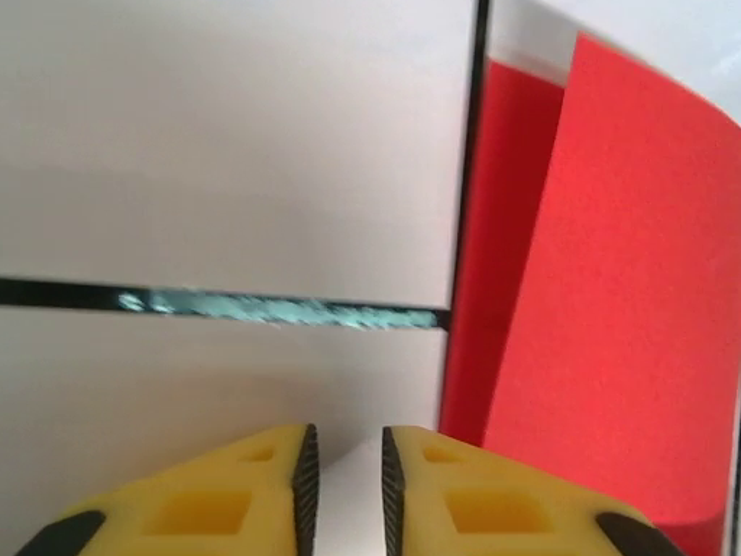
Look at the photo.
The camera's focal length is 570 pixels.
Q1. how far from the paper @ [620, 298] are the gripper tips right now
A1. about 0.072 m

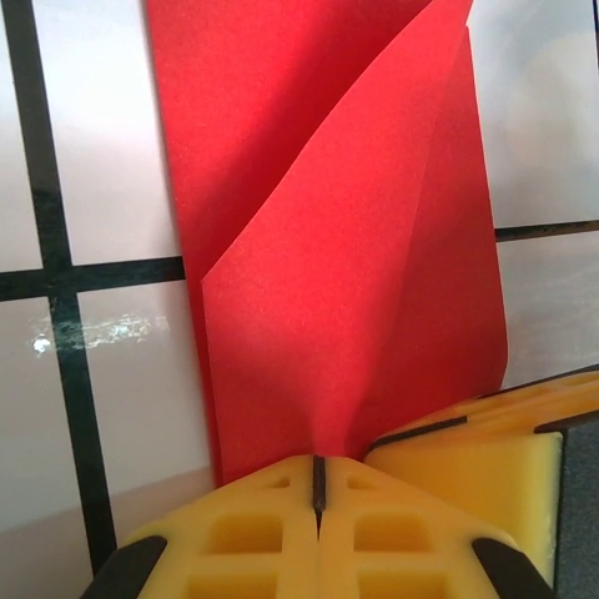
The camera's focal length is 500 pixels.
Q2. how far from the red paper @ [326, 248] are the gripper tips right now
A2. about 0.046 m

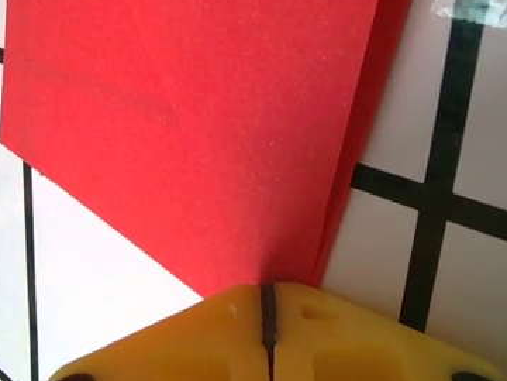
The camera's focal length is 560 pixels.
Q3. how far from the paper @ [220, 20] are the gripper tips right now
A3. about 0.050 m

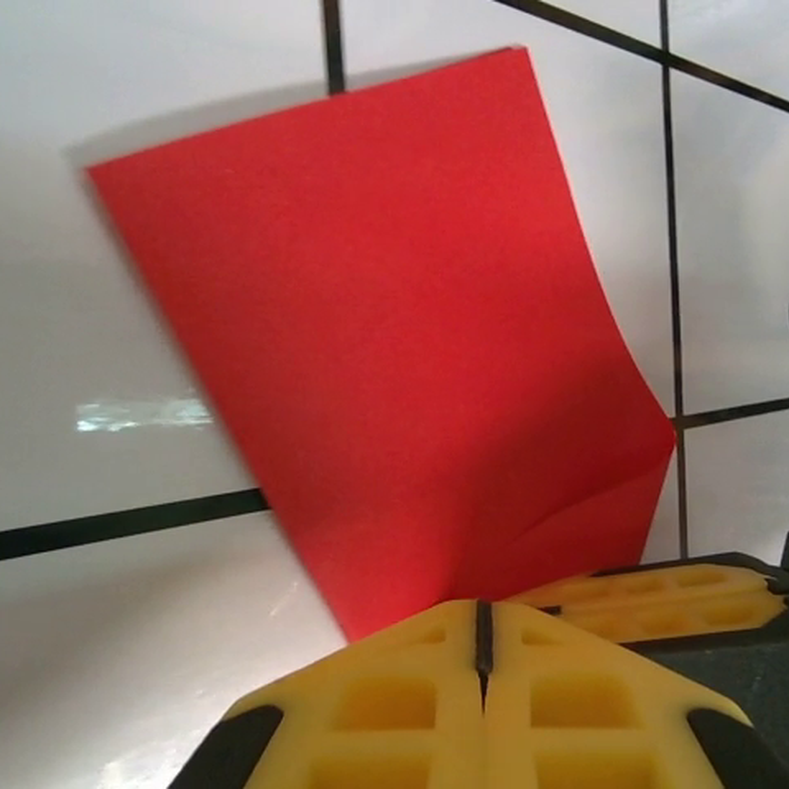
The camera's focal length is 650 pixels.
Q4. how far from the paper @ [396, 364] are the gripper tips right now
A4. about 0.054 m

